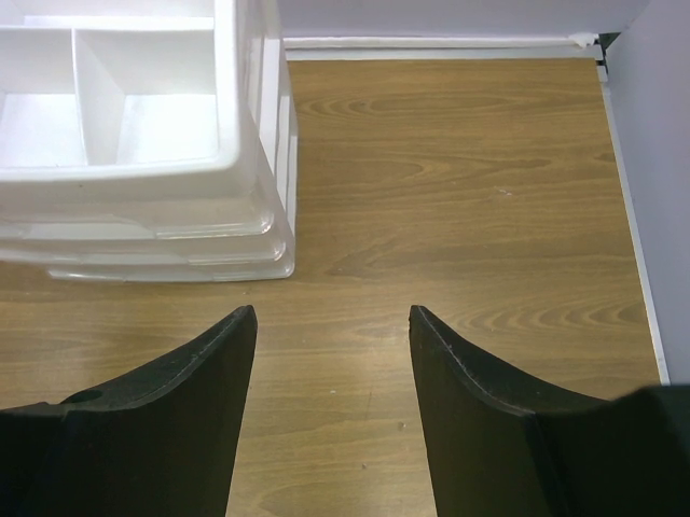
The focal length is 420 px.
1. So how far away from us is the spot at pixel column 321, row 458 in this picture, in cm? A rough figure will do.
37 centimeters
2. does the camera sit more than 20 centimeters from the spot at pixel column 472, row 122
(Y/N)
Y
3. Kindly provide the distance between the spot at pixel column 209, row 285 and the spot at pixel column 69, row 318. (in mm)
133 millimeters
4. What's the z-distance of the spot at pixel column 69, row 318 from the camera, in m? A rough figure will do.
0.39 meters
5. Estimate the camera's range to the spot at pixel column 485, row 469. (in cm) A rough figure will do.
7 centimeters
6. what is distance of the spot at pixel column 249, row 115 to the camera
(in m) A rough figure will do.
0.20 meters
